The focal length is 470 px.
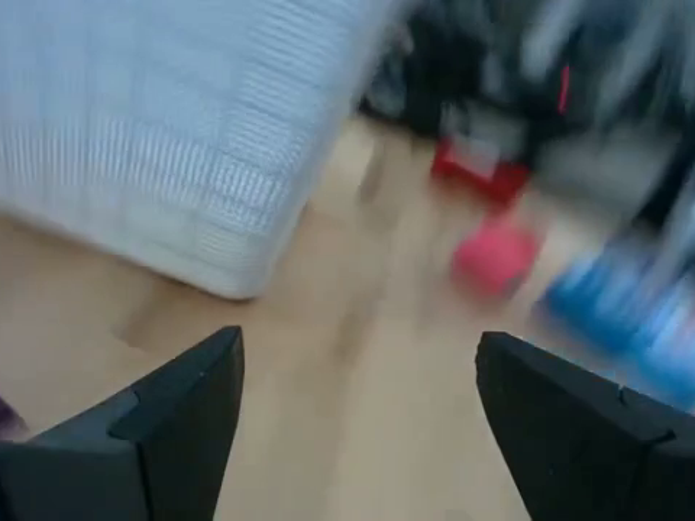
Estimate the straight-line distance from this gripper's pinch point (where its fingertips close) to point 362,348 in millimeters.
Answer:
211

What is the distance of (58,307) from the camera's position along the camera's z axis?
0.793 feet

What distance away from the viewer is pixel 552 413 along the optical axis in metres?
0.079

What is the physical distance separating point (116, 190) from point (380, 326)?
0.196 meters

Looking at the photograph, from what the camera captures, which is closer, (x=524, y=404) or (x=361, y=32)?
(x=524, y=404)

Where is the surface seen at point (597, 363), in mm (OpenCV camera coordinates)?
(216, 90, 418)

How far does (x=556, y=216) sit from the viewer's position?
0.691m

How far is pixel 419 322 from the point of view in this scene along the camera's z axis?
36.4 centimetres

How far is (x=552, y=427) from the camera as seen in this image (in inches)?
3.11

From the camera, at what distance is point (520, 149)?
0.754m

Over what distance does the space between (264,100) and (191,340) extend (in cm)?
13.8

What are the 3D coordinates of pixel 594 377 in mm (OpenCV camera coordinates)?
(42, 20, 82)

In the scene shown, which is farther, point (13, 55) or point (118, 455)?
point (13, 55)

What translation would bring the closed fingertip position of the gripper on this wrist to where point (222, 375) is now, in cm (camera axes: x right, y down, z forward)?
(-2.6, 0.1, -2.5)

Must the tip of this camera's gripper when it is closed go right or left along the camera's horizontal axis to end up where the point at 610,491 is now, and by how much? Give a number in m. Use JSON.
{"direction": "right", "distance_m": 0.033}

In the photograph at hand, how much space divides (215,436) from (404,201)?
0.461m

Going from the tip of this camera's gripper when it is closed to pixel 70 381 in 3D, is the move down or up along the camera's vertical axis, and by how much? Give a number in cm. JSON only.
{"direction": "down", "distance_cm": 3.7}

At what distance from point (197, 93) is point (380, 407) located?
0.658 ft

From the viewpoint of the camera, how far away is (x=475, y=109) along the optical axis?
73.2 centimetres

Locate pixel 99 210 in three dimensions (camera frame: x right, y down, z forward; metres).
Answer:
(-0.144, -0.029, 0.262)

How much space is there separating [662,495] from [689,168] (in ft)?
2.597

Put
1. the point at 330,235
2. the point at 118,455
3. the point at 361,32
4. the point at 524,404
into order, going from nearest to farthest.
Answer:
the point at 118,455, the point at 524,404, the point at 361,32, the point at 330,235

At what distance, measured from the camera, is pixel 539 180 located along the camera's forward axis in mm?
772

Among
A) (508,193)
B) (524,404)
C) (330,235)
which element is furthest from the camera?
(508,193)

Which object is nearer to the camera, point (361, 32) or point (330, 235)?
point (361, 32)

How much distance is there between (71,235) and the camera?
0.277 meters

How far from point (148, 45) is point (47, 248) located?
0.142m
